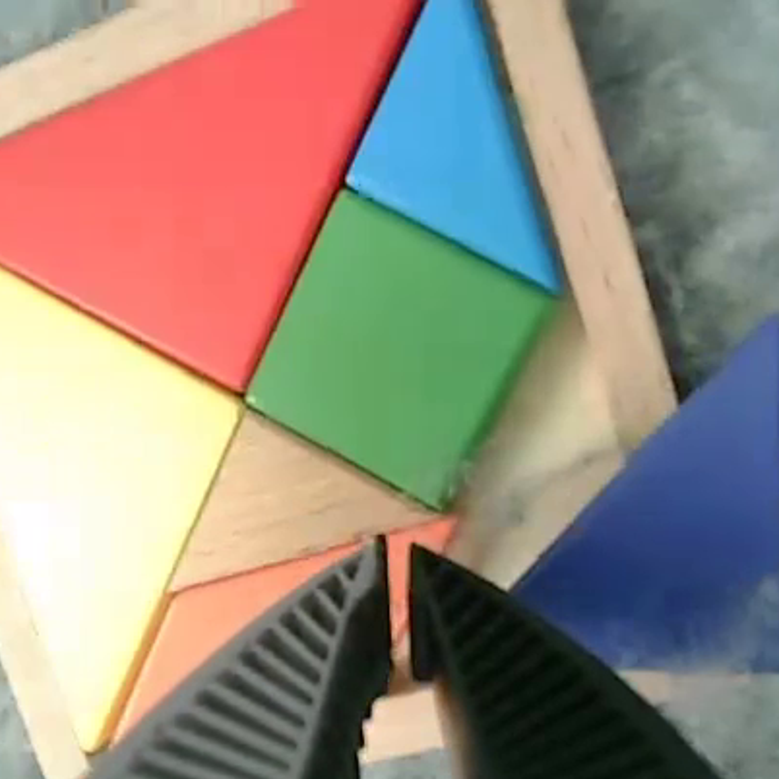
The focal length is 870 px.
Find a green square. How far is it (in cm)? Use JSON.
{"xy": [402, 340], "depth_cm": 12.6}
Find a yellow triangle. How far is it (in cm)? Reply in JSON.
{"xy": [97, 440], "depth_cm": 13.8}
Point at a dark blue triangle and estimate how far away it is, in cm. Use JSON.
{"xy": [665, 576], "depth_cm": 12.2}
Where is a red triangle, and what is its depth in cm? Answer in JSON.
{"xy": [165, 202], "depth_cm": 13.0}
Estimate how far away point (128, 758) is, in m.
0.087
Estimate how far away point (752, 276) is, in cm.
12.3
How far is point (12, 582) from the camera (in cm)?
14.5
